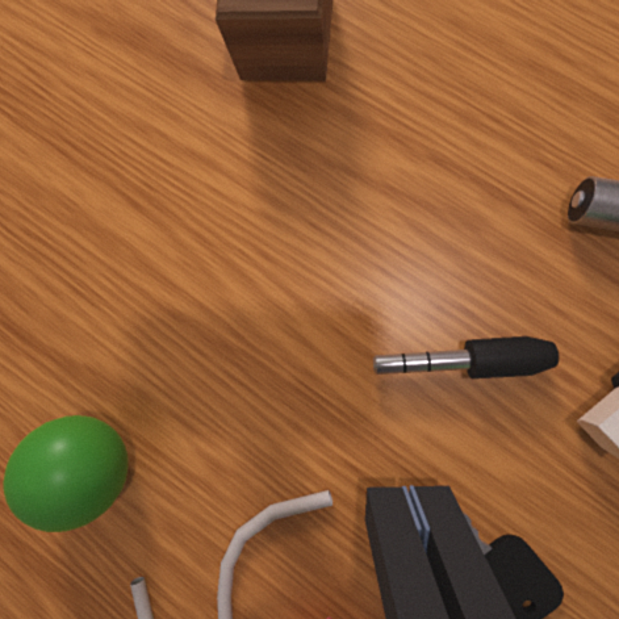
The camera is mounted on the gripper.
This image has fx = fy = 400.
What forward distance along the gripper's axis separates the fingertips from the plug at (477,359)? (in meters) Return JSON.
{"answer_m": 0.011}

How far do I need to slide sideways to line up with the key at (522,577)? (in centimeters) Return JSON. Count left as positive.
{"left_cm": -3.6}

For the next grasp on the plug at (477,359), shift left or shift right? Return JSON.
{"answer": "right"}

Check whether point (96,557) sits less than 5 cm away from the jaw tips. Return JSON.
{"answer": false}

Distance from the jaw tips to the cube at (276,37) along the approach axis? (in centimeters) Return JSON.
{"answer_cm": 4.6}

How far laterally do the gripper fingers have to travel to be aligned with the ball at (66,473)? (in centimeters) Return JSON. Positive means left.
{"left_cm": 10.0}

